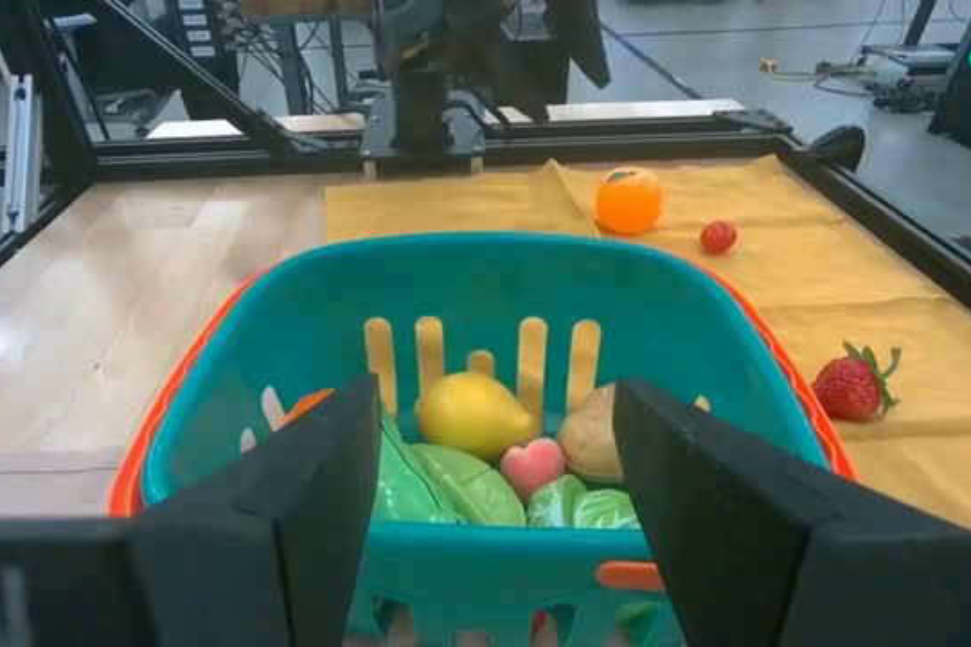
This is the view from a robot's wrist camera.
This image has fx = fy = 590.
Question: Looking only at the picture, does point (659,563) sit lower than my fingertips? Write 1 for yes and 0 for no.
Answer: 1.

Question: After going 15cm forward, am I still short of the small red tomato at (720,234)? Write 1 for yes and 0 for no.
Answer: 1

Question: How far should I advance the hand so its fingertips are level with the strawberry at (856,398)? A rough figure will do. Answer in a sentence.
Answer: Depth-wise, along the approach, the strawberry at (856,398) lies in front of the fingers by 17cm.

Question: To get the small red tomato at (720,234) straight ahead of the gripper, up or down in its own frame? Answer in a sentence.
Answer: In gripper coordinates, the vertical direction toward the small red tomato at (720,234) is down.

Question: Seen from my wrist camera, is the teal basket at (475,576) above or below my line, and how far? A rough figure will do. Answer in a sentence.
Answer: On the wrist cam picture, the teal basket at (475,576) is away from where the fingers aim, vertically, by 6cm down.

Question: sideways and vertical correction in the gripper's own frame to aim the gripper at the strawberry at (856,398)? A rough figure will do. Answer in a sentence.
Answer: The in-plane displacement from the gripper axis to the strawberry at (856,398) amounts to 21cm right and 9cm down.

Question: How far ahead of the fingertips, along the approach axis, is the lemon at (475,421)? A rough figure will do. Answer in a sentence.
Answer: Looking down the gripper's axis, the fingertips are behind the lemon at (475,421) by 14cm.

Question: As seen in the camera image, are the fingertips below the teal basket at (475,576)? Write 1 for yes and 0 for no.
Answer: 0.

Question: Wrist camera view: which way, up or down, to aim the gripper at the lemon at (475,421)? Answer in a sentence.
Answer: For the jaws to point directly at the lemon at (475,421), the camera frame direction is down.

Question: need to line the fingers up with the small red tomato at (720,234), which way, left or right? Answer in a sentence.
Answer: To line up with the small red tomato at (720,234), the gripper must shift right.

